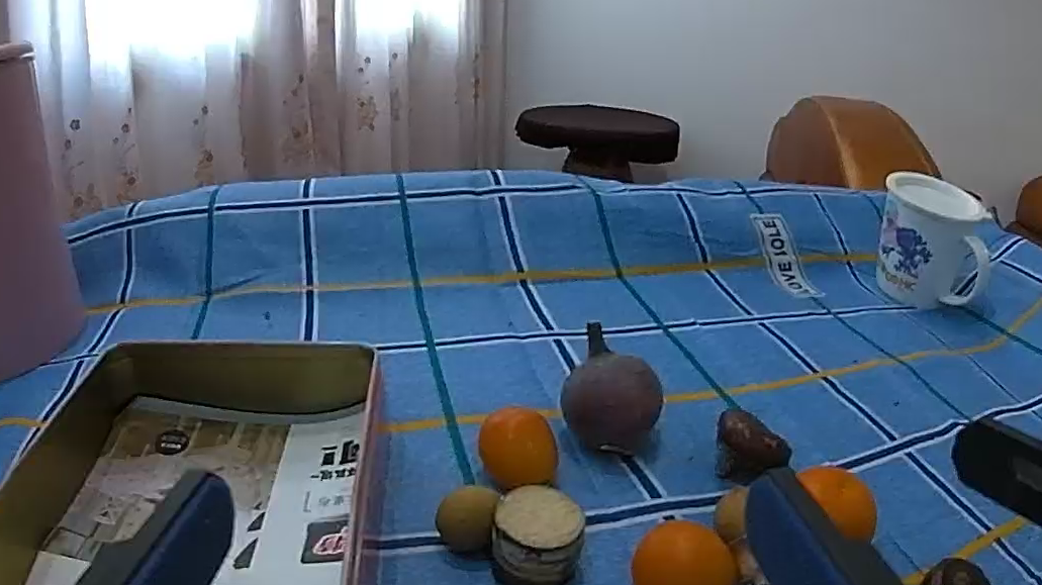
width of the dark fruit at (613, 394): 47 mm
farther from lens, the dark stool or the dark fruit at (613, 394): The dark stool
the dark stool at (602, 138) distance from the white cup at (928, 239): 1734 mm
